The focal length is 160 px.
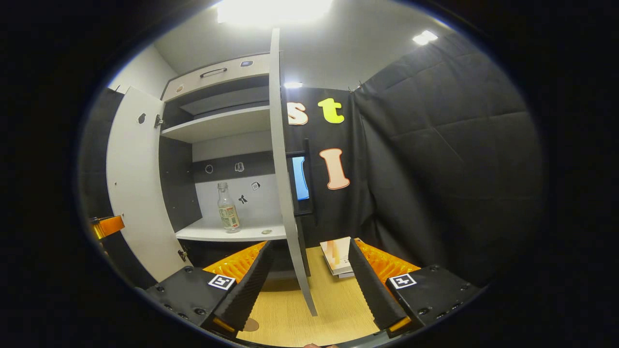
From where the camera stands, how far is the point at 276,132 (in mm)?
162

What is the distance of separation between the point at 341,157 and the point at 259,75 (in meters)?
0.838

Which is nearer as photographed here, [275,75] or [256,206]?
[275,75]

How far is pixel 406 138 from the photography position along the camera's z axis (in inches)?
28.49

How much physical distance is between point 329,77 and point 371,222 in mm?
1487

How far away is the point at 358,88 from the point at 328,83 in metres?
0.280

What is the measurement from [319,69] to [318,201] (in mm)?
1360

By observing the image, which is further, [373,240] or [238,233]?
[373,240]

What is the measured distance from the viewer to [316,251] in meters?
0.866

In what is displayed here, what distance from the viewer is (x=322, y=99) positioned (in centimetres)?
110.5

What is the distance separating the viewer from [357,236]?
3.446ft

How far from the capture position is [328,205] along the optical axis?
3.331ft

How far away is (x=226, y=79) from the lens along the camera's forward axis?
0.341 m

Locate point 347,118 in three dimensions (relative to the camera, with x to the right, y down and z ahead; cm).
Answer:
(30.6, -54.9, 114.7)

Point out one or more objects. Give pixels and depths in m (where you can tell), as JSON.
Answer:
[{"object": "bottle", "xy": [227, 215], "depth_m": 0.403}, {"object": "wooden table", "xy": [285, 309]}]

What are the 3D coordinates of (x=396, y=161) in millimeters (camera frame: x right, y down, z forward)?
(538, -115, 844)

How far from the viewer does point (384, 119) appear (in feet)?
2.841
